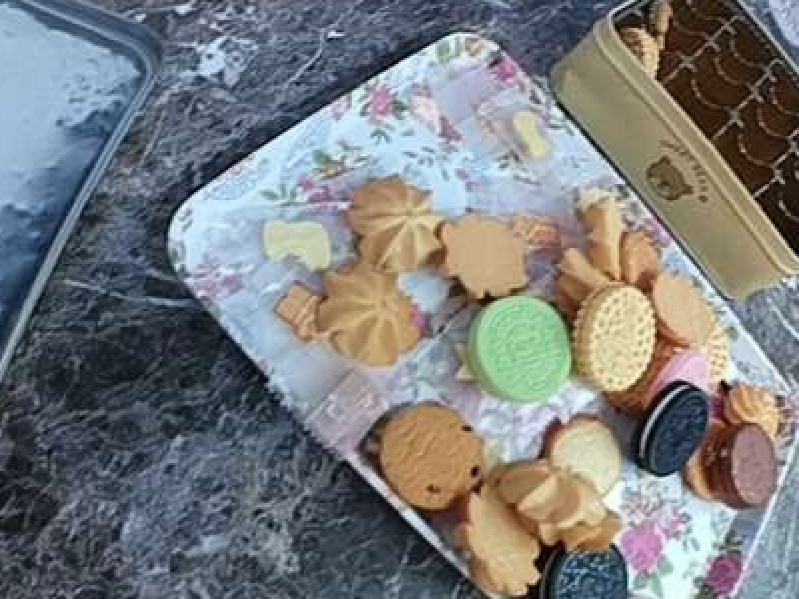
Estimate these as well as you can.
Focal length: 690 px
If objects in the photo were listed from top to bottom, which of the round tan cookie at (616, 316) or the brown round cookie at (430, 448) would come earlier?

The round tan cookie.

Which way do you tap the brown round cookie at (430, 448), left or right in this view, to close the gap between it and the round tan cookie at (616, 316)?

Right.

After rotating the image a quarter turn to the right, would the round tan cookie at (616, 316) sit above or below the brown round cookie at (430, 448)?

Below.

